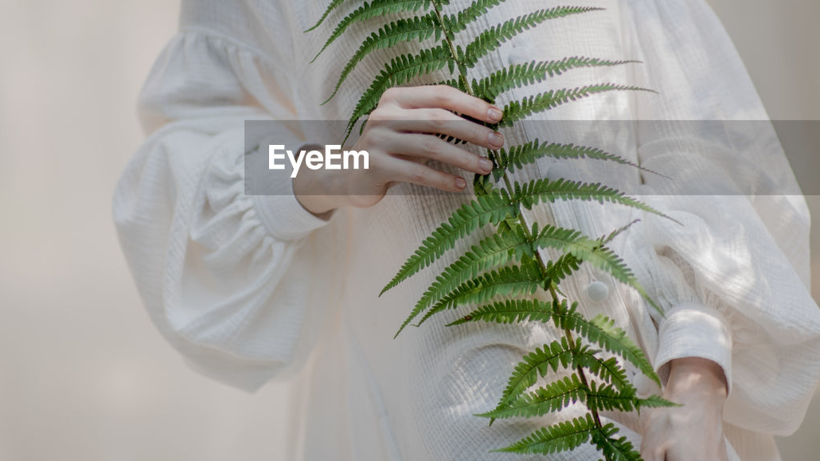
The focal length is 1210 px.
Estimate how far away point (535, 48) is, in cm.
99.8
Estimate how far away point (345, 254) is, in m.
1.16
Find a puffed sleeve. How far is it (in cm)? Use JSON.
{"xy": [199, 179], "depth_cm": 108.7}
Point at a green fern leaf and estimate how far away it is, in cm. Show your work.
Position in the image: (545, 150)
Edge pixels: (494, 154), (639, 166)
Size in the image = √((639 − 494)² + (166 − 154)²) = 145 px
Physical size ≈ 10.1 cm
Distance = focal length × physical size ÷ size in the image = 1210 × 10.1 ÷ 145 = 84.3 cm
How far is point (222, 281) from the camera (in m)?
1.09
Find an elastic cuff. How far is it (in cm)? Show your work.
Position in the image: (287, 205)
Edge pixels: (285, 140), (292, 239)
Size in the image = √((292 − 285)² + (239 − 140)²) = 99 px
Physical size ≈ 8.7 cm
Distance = focal length × physical size ÷ size in the image = 1210 × 8.7 ÷ 99 = 106.3 cm
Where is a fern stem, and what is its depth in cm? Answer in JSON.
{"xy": [466, 88], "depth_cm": 88.8}
